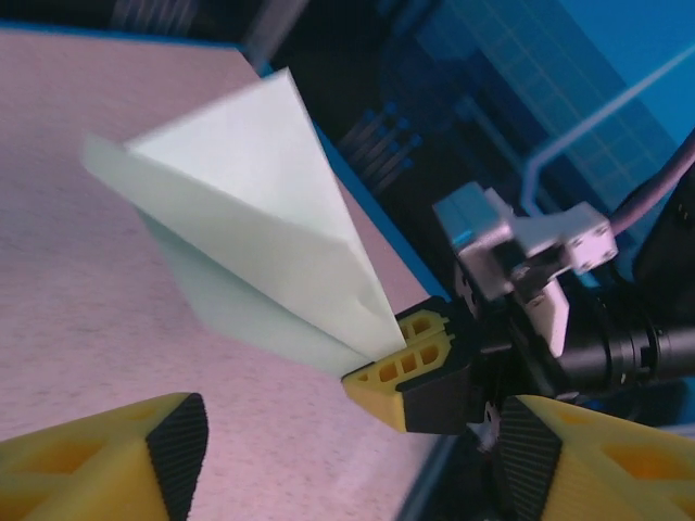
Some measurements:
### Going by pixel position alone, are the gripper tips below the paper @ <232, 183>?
yep

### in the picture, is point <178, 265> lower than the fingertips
nope

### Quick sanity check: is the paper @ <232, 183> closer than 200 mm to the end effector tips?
yep

